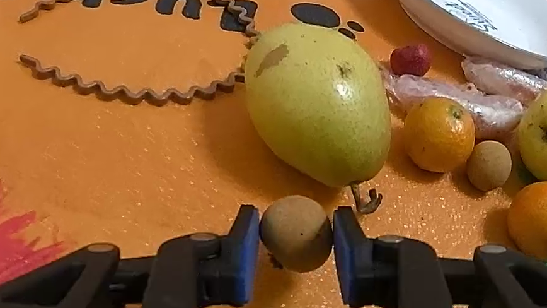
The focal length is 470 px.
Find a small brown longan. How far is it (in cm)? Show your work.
Position in the image: (295, 233)
Edges: (296, 195), (296, 272)
Apparent span = 272 - 195 = 77 px
True span ≈ 2.3 cm
Depth = focal length · true span / apparent span = 470 · 2.3 / 77 = 14.0 cm
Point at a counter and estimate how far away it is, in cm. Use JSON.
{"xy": [52, 153], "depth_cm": 18.8}
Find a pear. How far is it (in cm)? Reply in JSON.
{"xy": [319, 103], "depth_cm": 18.7}
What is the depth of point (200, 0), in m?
0.31
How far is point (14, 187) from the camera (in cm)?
16.9
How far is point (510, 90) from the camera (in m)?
0.31
